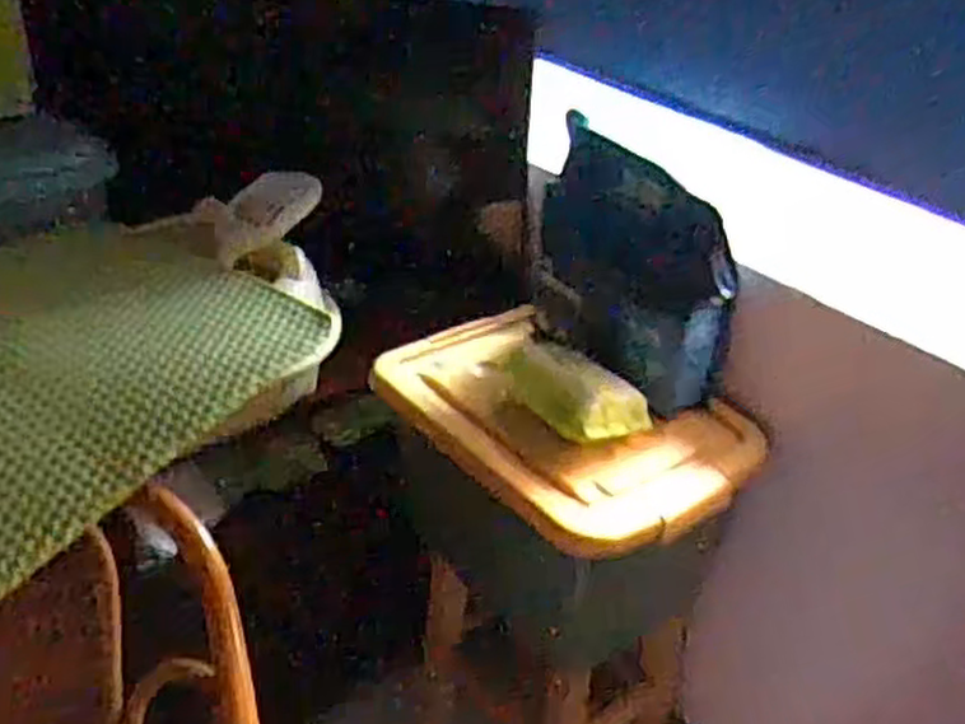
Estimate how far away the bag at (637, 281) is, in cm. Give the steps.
Edges: (570, 110), (699, 404)
Actual span ≈ 38.6 cm
Apparent span = sqrt((699 - 570)^2 + (404 - 110)^2) = 321 px
Focal length ≈ 970 px
Depth = focal length * actual span / apparent span = 970 * 38.6 / 321 = 116.6 cm
